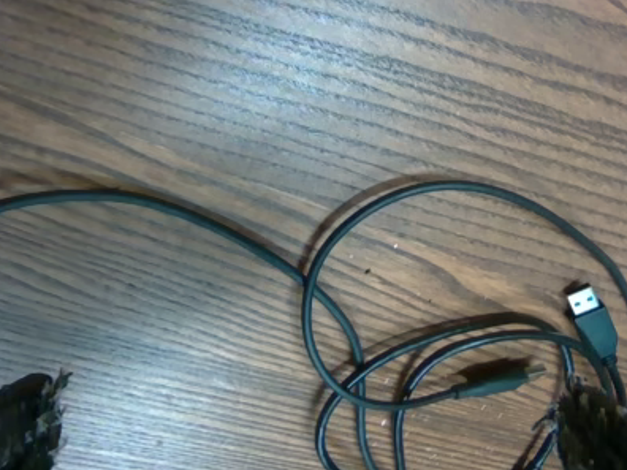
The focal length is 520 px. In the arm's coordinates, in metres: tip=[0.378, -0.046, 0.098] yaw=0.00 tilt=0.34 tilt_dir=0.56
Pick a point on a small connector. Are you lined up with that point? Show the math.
Small connector: at (588, 310)
Going straight down, the gripper lands at: (234, 241)
Error right in the picture ≈ 0.169 m
Error up in the picture ≈ -0.047 m
Picture right, in the arm's axes = (cos(yaw), sin(yaw)) = (cos(0.00), sin(0.00)) = (1.000, 0.000)
Picture up, in the arm's axes = (-sin(yaw), cos(yaw)) = (0.000, 1.000)
Move = error right · picture right + error up · picture up = 0.169 · (1.000, 0.000) + (-0.047) · (0.000, 1.000) = (0.169, -0.047) m
New position = tip + move = (0.378, -0.046) + (0.169, -0.047) = (0.547, -0.093) m
Length of the move = √(0.169² + (-0.047)²) = 0.175 m
Lined up (within 0.02 m)? 0.175 ≥ 0.02, so no
